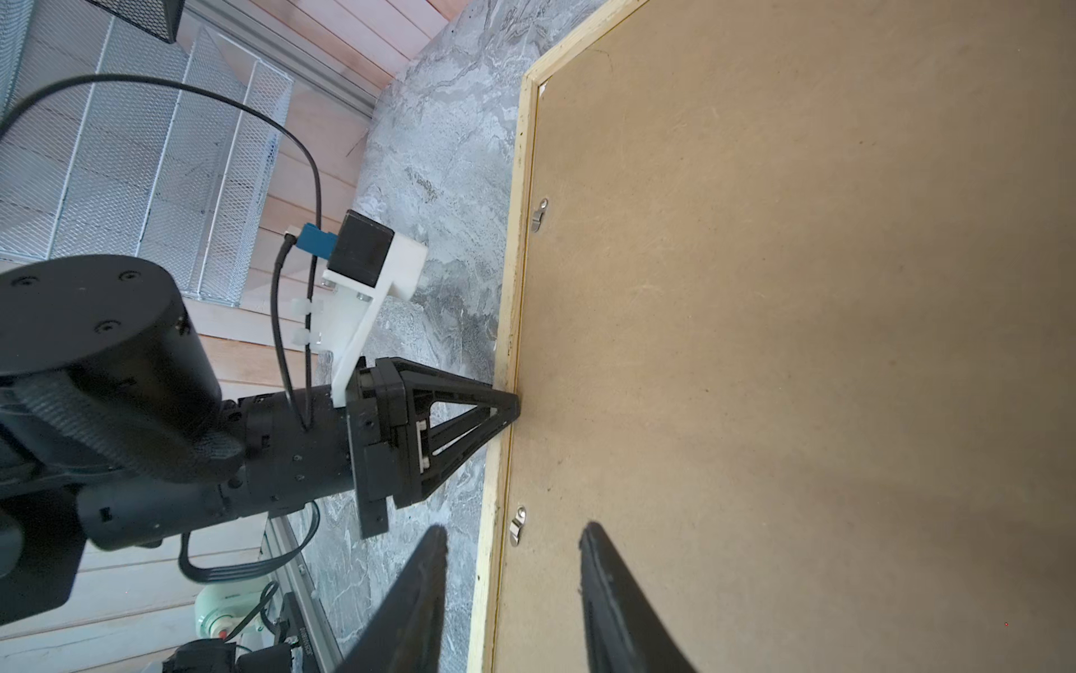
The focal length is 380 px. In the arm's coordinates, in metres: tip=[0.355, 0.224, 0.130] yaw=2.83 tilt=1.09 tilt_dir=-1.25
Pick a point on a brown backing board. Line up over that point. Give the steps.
Brown backing board: pixel (797, 330)
Going straight down, the gripper lands at: (694, 511)
Gap right in the image ~ 0.050 m
Gap up in the image ~ 0.066 m
Image right, in the arm's axes = (cos(yaw), sin(yaw)) = (cos(2.83), sin(2.83)) = (-0.952, 0.307)
Image up, in the arm's axes = (-sin(yaw), cos(yaw)) = (-0.307, -0.952)
Move = gap right * image right + gap up * image up = 0.050 * (-0.952, 0.307) + 0.066 * (-0.307, -0.952) = (-0.068, -0.047) m
Goal = tip + move = (0.355, 0.224) + (-0.068, -0.047) = (0.287, 0.177) m
Length of the move = sqrt((-0.068)**2 + (-0.047)**2) = 0.083 m
Lined up to begin with (within 0.02 m)? 0.083 >= 0.02, so no
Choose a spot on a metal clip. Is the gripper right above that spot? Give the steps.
Metal clip: pixel (521, 512)
Going straight down, the gripper lands at: (694, 511)
Gap right in the image ~ -0.107 m
Gap up in the image ~ -0.008 m
Image right, in the arm's axes = (cos(yaw), sin(yaw)) = (cos(2.83), sin(2.83)) = (-0.952, 0.307)
Image up, in the arm's axes = (-sin(yaw), cos(yaw)) = (-0.307, -0.952)
Move = gap right * image right + gap up * image up = -0.107 * (-0.952, 0.307) + (-0.008) * (-0.307, -0.952) = (0.104, -0.025) m
Goal = tip + move = (0.355, 0.224) + (0.104, -0.025) = (0.459, 0.199) m
Length of the move = sqrt(0.104**2 + (-0.025)**2) = 0.107 m
Lined up (within 0.02 m)? 0.107 >= 0.02, so no
